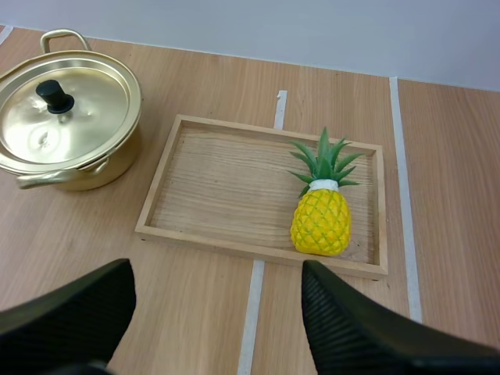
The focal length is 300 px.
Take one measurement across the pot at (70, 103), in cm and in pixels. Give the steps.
True span: about 18.9 cm
Edges: (71, 30), (71, 190)
Span in pixels = 190 - 30 = 160 px
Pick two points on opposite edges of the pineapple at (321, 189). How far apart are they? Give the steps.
True span: about 12.1 cm
Edges: (313, 253), (328, 138)
Span in pixels = sqrt((328 - 313)^2 + (253 - 138)^2) = 116 px
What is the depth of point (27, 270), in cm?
31.3
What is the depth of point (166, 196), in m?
0.347
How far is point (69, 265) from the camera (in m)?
0.316
